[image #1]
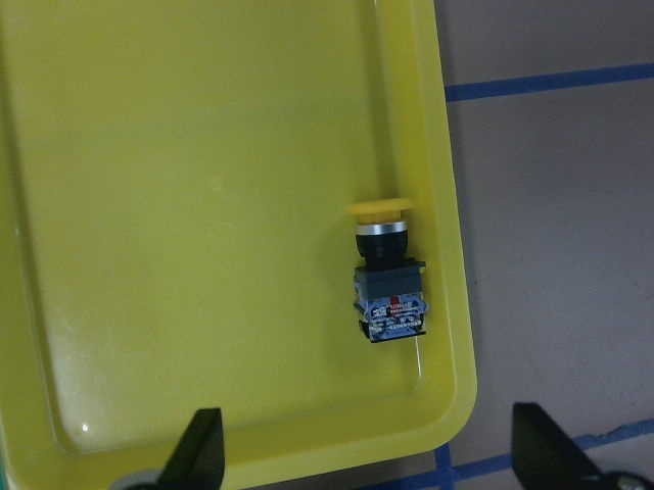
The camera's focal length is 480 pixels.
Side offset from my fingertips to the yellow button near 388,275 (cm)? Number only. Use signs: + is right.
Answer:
+2.0
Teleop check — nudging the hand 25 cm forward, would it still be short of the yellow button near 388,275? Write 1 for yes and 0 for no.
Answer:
0
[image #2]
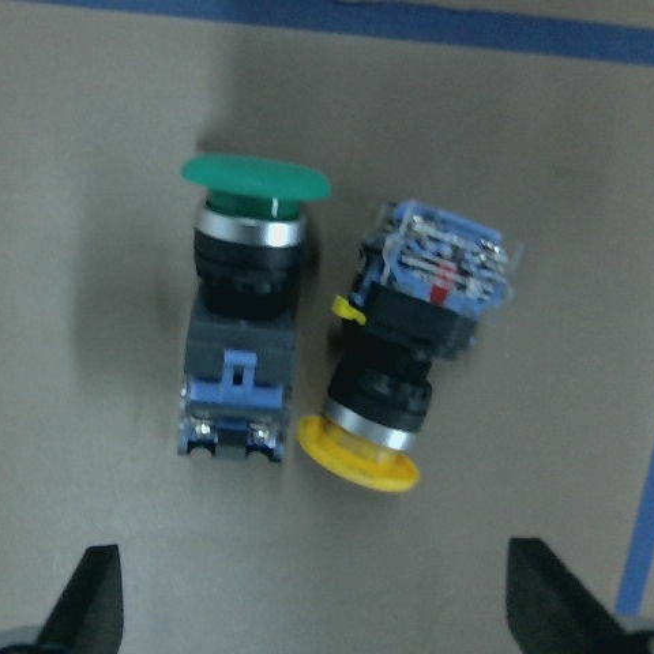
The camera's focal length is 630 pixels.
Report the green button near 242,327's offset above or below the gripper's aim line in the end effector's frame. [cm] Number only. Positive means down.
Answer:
-5.5
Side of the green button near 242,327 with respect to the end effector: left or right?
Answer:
left
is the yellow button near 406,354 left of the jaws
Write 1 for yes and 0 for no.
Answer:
0
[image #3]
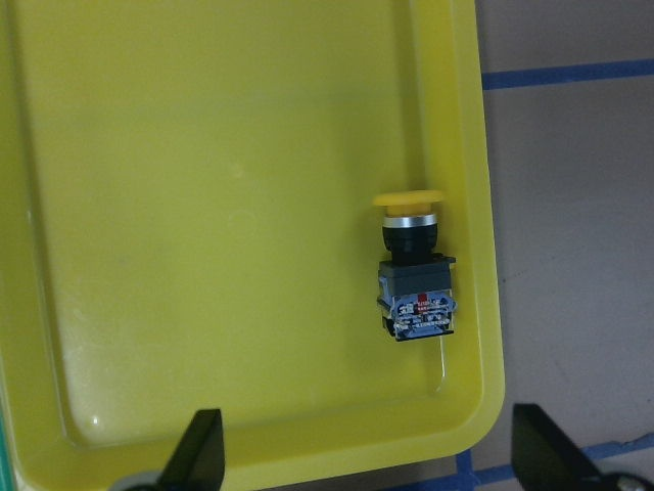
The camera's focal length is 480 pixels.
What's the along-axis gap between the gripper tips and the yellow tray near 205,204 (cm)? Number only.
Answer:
10.6
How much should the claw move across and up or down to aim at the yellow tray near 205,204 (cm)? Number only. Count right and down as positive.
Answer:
(-7.9, -6.8)
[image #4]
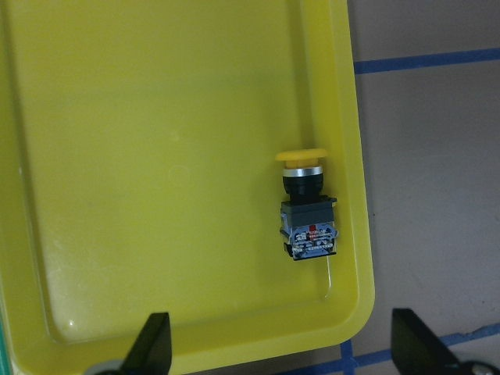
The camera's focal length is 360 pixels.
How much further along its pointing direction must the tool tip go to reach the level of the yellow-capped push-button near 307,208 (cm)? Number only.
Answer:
9.9
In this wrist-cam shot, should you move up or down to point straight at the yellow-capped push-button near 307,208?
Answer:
up
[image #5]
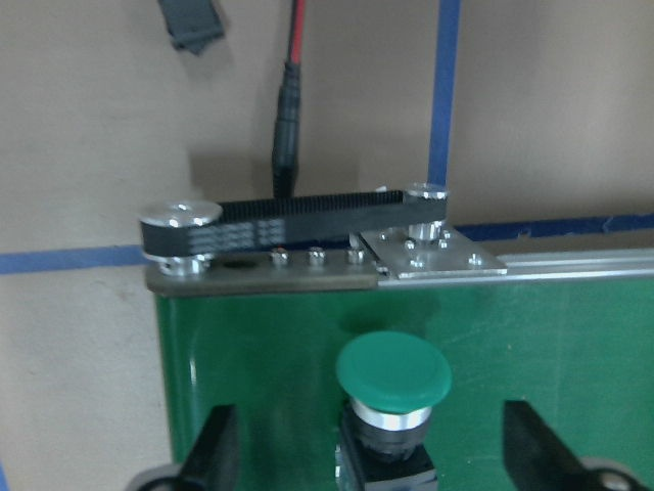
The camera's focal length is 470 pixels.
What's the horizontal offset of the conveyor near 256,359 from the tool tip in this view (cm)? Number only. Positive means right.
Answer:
-4.0
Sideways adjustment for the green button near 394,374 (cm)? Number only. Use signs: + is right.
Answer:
+0.9
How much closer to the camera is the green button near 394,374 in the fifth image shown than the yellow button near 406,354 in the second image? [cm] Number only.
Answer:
3.2
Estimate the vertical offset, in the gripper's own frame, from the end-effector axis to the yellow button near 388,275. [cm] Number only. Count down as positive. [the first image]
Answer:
-3.0
